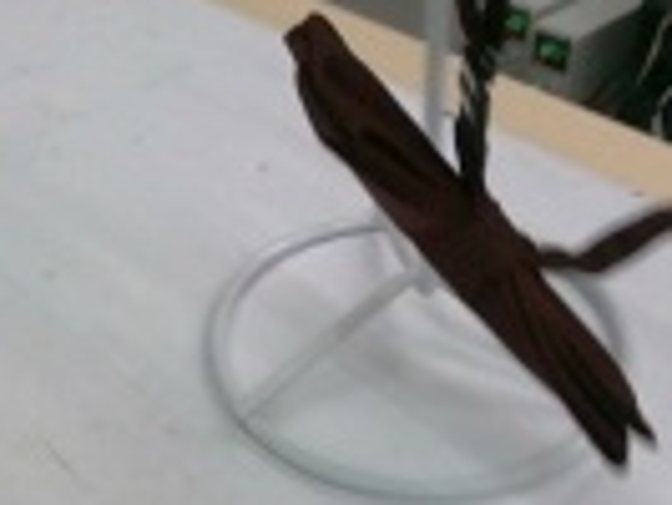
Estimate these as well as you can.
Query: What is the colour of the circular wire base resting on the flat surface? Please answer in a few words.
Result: Light grey or white
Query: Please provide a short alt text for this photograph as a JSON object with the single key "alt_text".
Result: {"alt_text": "A dark brown, bow-shaped fabric item hanging in front of a pale stand with a round wire base on a white surface."}
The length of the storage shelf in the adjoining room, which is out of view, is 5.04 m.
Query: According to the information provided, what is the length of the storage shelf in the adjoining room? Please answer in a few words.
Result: 5.04 m
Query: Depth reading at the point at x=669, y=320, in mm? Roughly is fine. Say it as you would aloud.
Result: Three hundred seventy-three millimetres.
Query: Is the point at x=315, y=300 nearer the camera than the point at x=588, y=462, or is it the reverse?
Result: The point at x=588, y=462.
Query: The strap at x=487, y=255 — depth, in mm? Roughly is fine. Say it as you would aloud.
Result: Two hundred fifty-one millimetres.
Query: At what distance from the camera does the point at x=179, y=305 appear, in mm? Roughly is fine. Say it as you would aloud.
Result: Three hundred seventy-four millimetres.
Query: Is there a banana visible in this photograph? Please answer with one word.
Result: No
